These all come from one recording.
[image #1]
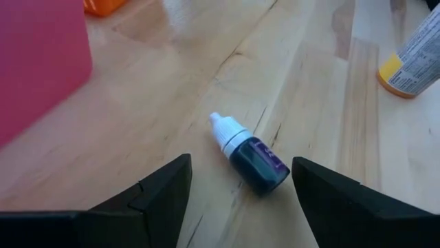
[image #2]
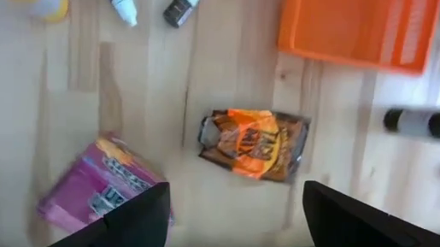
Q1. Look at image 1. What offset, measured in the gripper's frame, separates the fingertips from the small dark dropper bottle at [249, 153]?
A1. Expressed in the hand's own frame, the displacement to the small dark dropper bottle at [249, 153] is 3 mm to the right, 8 mm up and 3 mm back.

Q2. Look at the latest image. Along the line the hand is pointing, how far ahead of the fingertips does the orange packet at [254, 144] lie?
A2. The remaining forward travel before the fingers are even with the orange packet at [254, 144] is 186 mm.

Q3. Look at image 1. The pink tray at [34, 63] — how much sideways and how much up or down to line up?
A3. To face the pink tray at [34, 63] head-on, the hand should translate 91 mm to the left and 48 mm up.

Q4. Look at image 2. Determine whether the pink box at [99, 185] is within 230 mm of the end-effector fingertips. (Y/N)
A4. Y

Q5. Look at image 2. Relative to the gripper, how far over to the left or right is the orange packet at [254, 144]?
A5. Seen from the wrist camera, the orange packet at [254, 144] is offset from the fingertips by 29 mm to the right.

